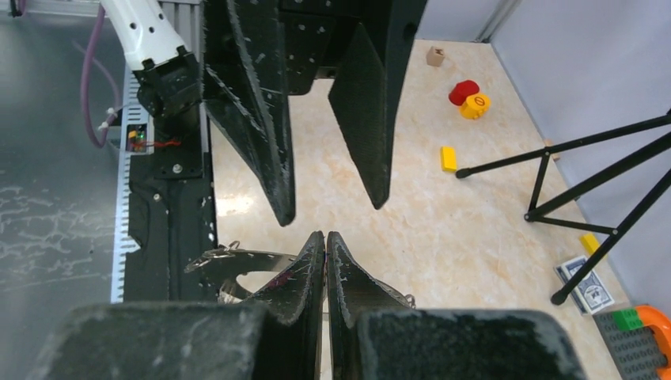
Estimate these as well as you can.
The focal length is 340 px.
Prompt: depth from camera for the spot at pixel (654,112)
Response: approx. 598mm

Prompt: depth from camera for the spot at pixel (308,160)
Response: approx. 595mm

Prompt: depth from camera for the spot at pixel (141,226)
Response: approx. 474mm

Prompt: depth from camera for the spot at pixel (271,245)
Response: approx. 512mm

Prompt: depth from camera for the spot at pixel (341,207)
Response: approx. 568mm

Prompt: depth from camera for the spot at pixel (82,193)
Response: approx. 476mm

